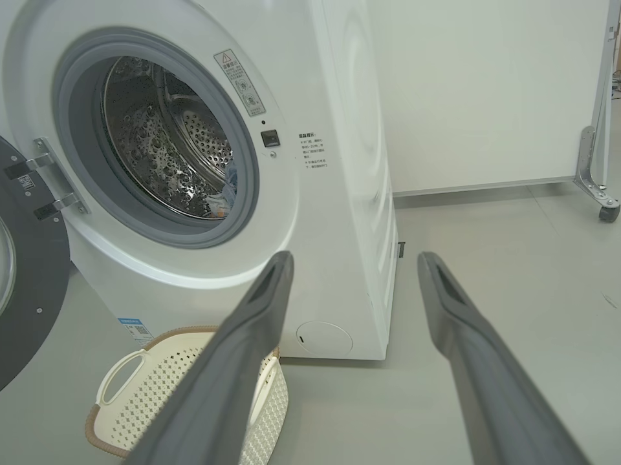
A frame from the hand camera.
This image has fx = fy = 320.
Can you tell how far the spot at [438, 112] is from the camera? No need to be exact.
about 37 in
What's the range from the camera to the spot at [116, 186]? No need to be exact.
about 23 in
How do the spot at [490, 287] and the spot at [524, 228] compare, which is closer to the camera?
the spot at [490, 287]
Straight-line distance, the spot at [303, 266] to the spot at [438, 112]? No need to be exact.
about 29 in
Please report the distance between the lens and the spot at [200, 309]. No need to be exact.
about 24 in
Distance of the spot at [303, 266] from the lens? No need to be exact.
about 19 in
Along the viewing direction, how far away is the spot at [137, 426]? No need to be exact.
about 21 in
